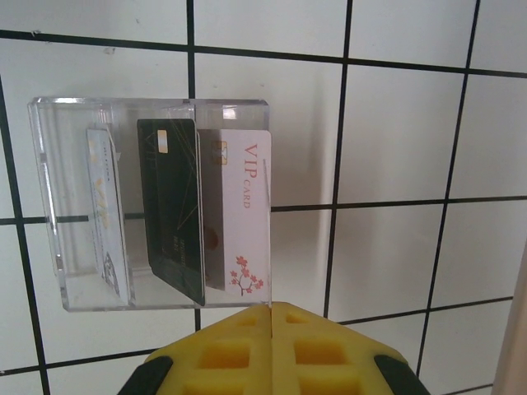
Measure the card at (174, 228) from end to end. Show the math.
Actual span ≈ 8.6 cm
Opposite edges: (167, 119), (178, 290)
Apparent span = √((178 - 167)² + (290 - 119)²) = 171 px
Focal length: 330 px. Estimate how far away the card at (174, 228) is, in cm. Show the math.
Distance = focal length · actual span / apparent span = 330 · 8.6 / 171 = 16.6 cm
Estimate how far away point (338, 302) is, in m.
0.260
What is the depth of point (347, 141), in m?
0.229
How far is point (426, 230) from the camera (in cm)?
26.6
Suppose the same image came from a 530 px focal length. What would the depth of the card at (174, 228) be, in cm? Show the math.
Distance = focal length · actual span / apparent span = 530 · 8.6 / 171 = 26.7 cm
